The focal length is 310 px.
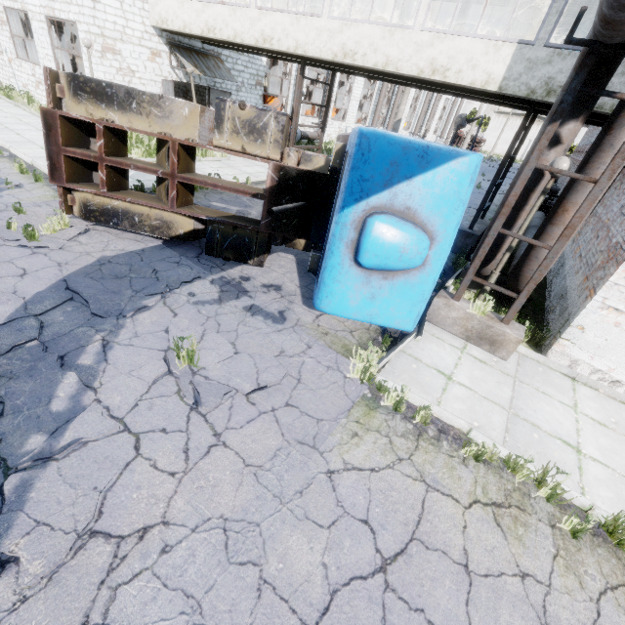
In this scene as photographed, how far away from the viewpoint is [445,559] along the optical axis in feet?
10.4

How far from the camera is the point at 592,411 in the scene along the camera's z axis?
5.48 metres

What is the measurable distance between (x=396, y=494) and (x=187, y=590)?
226 centimetres

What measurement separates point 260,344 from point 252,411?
4.36 feet

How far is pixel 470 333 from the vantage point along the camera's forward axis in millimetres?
6379

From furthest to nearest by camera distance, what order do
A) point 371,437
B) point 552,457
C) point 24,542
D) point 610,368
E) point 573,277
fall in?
point 573,277, point 610,368, point 552,457, point 371,437, point 24,542

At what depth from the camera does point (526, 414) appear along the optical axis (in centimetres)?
509

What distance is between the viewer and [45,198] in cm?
796

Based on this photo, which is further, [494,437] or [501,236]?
[501,236]

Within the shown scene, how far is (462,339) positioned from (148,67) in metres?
18.5

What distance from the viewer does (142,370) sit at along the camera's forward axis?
4.22 metres

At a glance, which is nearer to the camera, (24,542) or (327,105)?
(24,542)

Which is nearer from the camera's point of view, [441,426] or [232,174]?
[441,426]

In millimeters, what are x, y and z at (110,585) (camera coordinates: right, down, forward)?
(-1633, 2211, 2531)

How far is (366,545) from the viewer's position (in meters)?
3.12

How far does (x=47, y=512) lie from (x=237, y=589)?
183 cm

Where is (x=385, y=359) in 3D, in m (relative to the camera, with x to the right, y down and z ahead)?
(1.23, 0.80, 5.29)

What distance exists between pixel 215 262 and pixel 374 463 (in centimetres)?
530

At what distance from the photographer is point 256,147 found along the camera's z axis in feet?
20.5

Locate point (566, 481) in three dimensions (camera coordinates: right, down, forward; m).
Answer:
(3.42, 2.28, 4.20)

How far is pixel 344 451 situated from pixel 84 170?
7970 mm

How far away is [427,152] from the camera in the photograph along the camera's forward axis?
4.12 m

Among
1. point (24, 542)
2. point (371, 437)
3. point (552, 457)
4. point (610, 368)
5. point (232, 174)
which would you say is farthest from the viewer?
point (232, 174)
